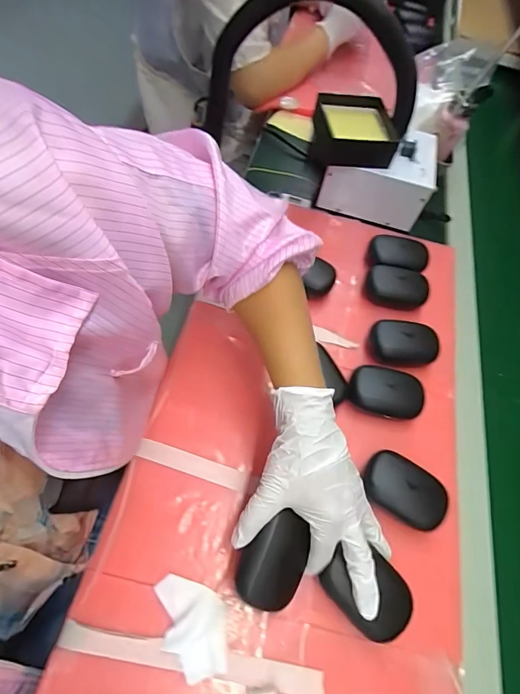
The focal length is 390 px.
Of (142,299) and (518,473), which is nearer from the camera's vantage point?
(142,299)

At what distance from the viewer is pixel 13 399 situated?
176 millimetres

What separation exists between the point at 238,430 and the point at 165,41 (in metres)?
0.85

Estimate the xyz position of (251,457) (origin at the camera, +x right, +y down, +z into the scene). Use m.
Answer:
(-0.009, 0.118, 0.413)

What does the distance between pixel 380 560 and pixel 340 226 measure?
458 millimetres

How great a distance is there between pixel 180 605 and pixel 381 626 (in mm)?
174

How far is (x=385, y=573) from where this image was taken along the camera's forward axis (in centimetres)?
34.8

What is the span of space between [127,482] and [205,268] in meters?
0.23

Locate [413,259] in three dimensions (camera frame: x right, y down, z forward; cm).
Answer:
(21.7, -12.4, 54.8)

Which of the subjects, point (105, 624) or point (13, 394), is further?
point (105, 624)

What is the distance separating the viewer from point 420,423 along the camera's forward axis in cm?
45.8

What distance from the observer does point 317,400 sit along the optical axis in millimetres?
326

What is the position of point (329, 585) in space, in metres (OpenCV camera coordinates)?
(0.061, 0.208, 0.338)

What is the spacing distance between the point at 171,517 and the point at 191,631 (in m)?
0.09

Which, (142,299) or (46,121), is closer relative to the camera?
(46,121)

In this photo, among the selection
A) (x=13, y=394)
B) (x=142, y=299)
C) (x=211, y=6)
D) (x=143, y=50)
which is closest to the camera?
(x=13, y=394)

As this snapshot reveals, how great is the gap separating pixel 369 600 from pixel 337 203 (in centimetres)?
52.4

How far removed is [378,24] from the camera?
1.537ft

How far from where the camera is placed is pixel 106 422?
0.30 metres

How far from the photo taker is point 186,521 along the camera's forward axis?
1.227 feet

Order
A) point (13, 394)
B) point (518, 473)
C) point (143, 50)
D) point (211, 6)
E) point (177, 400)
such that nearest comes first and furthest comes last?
1. point (13, 394)
2. point (177, 400)
3. point (211, 6)
4. point (143, 50)
5. point (518, 473)

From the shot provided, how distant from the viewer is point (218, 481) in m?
0.40

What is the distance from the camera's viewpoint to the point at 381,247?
1.838 ft
